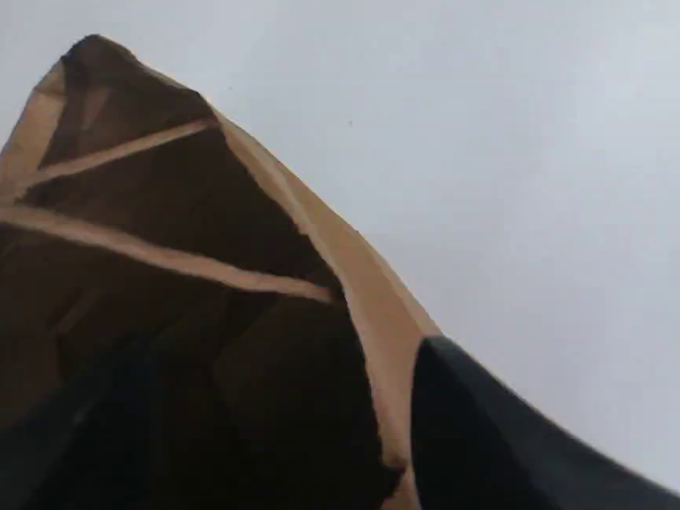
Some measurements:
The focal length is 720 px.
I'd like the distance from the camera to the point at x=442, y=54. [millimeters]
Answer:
Approximately 466 millimeters
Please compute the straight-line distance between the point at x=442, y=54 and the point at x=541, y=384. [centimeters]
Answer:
Approximately 21.4 centimeters
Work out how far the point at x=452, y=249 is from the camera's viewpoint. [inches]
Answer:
Approximately 17.1 inches
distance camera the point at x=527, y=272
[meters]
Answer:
Approximately 0.413 meters
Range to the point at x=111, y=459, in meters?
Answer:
Approximately 0.094 meters
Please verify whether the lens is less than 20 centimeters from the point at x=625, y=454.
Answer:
No
